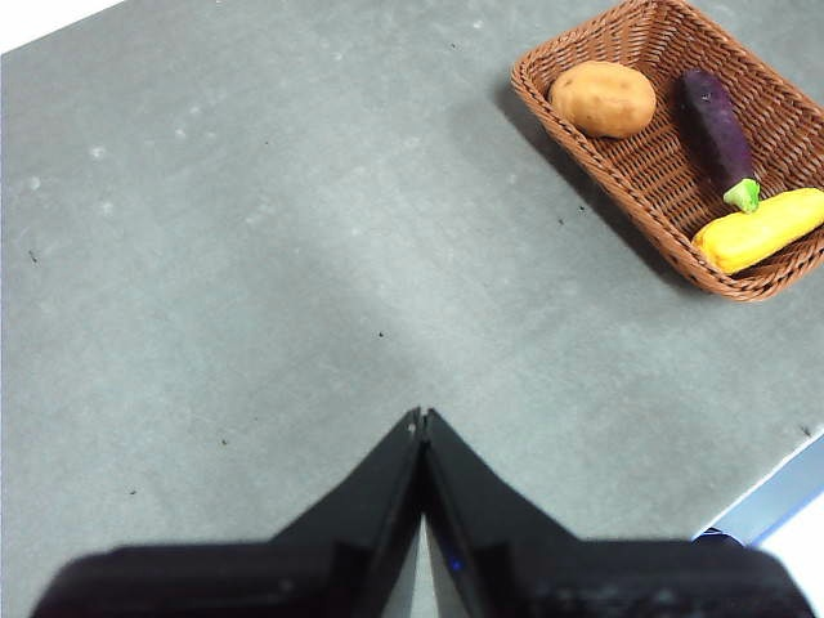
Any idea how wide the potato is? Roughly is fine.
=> 7cm
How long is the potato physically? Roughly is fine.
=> 9cm
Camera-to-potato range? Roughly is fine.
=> 51cm
